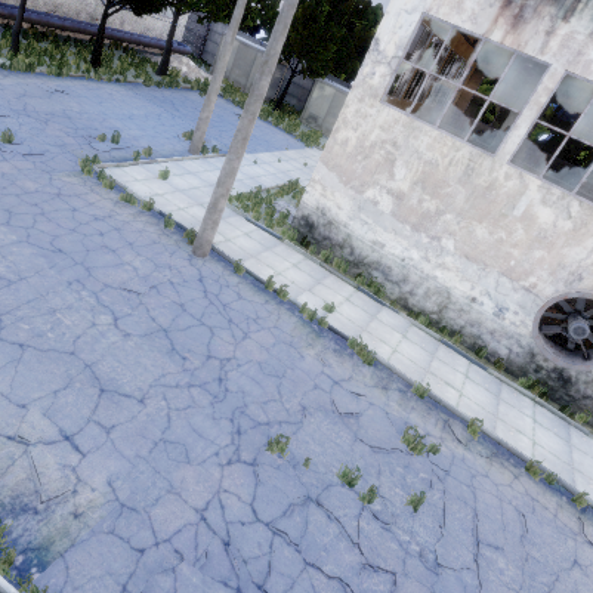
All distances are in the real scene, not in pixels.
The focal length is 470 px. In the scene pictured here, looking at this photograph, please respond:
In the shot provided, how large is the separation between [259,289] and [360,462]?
18.0ft

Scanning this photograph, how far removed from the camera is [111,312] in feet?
32.6

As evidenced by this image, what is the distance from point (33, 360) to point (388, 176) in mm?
11026

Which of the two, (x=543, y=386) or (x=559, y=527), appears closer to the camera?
(x=559, y=527)

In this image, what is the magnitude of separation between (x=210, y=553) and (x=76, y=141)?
14.7 m

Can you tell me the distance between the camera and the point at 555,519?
1051 cm

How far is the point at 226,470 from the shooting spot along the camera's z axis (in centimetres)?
806

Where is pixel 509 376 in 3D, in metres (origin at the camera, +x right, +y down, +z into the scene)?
(6.45, 2.36, 14.96)

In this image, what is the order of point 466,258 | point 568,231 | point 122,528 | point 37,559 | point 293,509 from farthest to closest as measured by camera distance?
point 466,258
point 568,231
point 293,509
point 122,528
point 37,559

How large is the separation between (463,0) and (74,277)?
12241 mm

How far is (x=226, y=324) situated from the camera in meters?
11.2

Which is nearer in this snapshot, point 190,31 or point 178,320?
point 178,320

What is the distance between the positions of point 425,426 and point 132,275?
303 inches

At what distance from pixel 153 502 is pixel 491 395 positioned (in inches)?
389

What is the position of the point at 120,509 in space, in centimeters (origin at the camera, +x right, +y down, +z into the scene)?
(-249, 296, 683)

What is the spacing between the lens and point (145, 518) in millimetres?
6884

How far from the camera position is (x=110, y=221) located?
42.1ft

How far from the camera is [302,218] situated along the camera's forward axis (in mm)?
16407

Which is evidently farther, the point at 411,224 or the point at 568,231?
the point at 411,224

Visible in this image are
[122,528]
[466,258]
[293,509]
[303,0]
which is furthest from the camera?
[303,0]

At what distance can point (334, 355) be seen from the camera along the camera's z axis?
12.0m

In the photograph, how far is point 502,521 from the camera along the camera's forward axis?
982cm

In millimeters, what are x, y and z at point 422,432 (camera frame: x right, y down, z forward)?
(2784, 2989, 11016)
